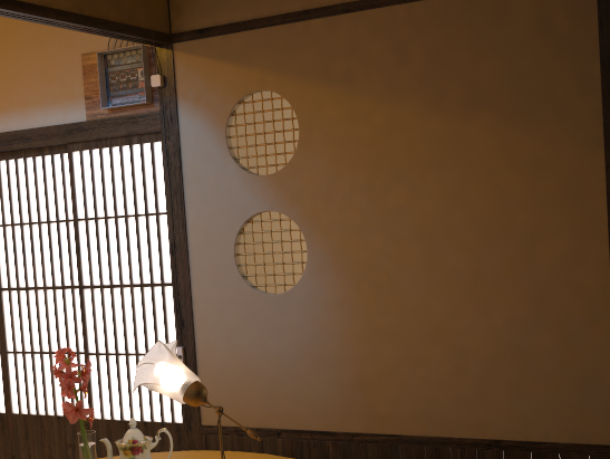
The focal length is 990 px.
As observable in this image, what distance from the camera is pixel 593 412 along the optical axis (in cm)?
425

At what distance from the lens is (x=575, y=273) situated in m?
4.26

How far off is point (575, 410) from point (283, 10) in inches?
91.4

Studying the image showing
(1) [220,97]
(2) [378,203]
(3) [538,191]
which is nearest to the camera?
(3) [538,191]

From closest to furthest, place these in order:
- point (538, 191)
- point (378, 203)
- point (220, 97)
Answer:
point (538, 191)
point (378, 203)
point (220, 97)

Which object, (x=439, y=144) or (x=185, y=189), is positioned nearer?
(x=439, y=144)

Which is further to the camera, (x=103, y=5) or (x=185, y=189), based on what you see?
(x=185, y=189)

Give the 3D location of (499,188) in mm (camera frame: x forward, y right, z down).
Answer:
(4401, 859, -181)

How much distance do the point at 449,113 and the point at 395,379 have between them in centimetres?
126

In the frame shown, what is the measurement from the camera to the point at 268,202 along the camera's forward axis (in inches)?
195

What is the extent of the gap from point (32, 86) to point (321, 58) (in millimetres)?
1828

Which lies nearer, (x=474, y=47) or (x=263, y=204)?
(x=474, y=47)

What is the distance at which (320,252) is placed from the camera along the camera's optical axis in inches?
190

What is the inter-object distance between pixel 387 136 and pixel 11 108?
7.69ft

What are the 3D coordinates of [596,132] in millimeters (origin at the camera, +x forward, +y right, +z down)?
(4201, 1225, -407)

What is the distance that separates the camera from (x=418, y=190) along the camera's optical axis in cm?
458

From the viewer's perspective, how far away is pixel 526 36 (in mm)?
4318

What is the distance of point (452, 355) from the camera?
14.9 feet

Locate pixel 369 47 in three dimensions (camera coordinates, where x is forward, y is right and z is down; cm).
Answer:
(466, 30, -85)

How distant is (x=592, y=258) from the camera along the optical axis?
423cm

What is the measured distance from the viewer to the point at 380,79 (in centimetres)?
464

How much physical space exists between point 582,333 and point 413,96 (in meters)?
1.30

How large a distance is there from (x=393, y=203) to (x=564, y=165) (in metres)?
0.81
